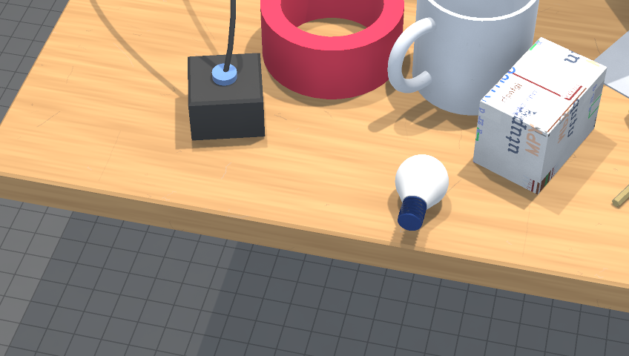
Report the depth value at the box at pixel [538, 114]. (Unit: inches) Number only. 35
How far is the spot at [440, 58] from me, looking through this camera (inches)? Number only. 38
Could you estimate how far the bulb at pixel [419, 188] is from the camera (inches)? Number only. 35
what is distance of the spot at [581, 119] to the camera
(Unit: inches) Number only. 37
What depth does the camera see the mug at pixel [462, 49] at (inches)? Number only. 37
